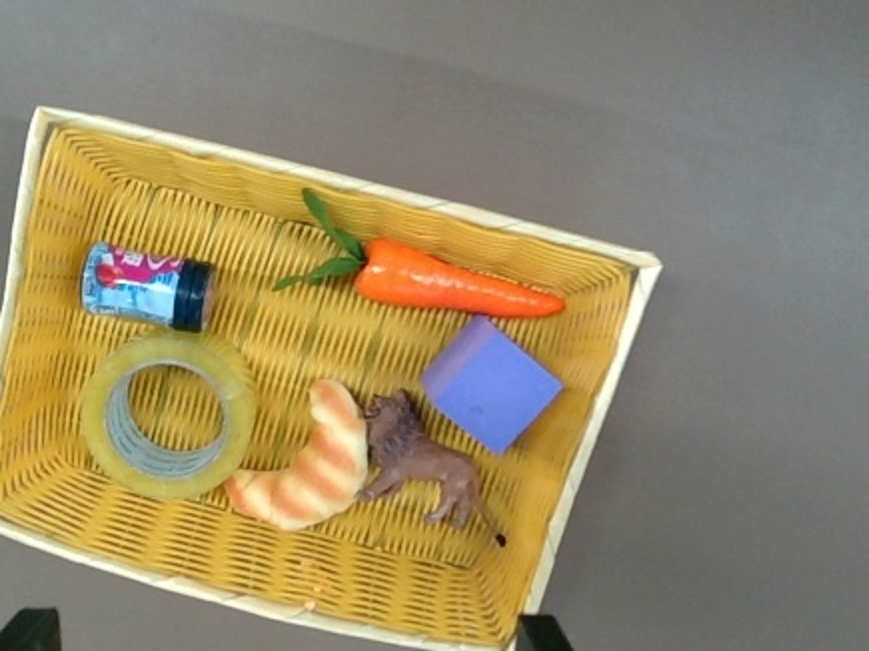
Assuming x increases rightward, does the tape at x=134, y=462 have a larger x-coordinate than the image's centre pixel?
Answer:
no
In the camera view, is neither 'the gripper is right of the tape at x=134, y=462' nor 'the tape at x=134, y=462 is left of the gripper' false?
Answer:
yes
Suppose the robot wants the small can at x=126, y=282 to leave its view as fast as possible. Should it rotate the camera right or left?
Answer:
right
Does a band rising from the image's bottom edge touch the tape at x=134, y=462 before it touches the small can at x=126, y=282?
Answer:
yes
